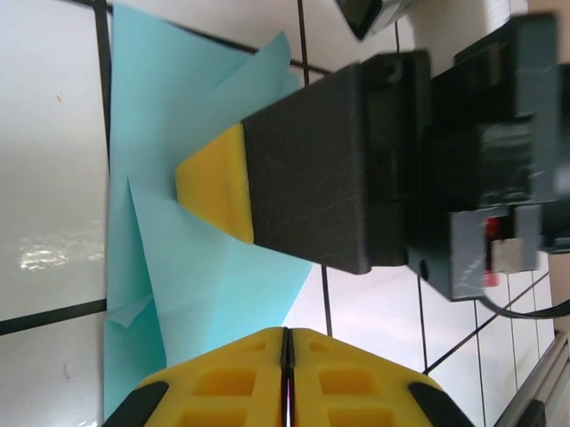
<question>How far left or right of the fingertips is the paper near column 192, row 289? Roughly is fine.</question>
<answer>left: 4 cm</answer>
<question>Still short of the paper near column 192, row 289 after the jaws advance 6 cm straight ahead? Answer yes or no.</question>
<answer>no</answer>
